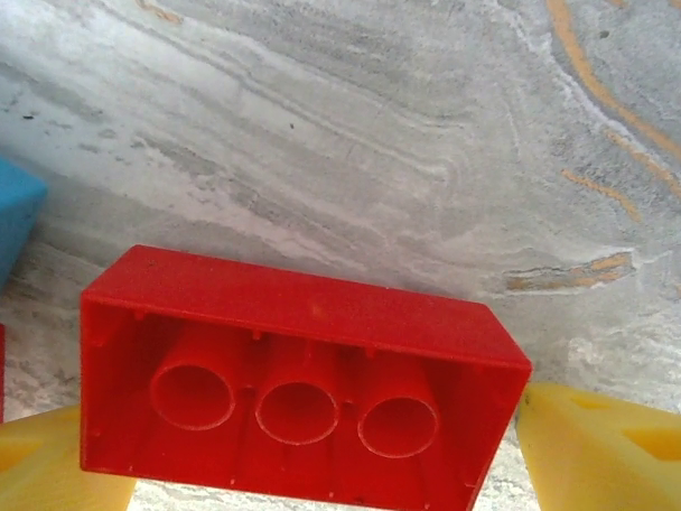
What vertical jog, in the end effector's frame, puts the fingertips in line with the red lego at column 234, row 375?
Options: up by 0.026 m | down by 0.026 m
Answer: up by 0.026 m
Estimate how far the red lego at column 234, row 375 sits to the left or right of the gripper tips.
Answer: Left by 0.015 m
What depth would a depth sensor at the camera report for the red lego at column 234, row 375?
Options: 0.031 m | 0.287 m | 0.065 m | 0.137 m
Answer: 0.065 m
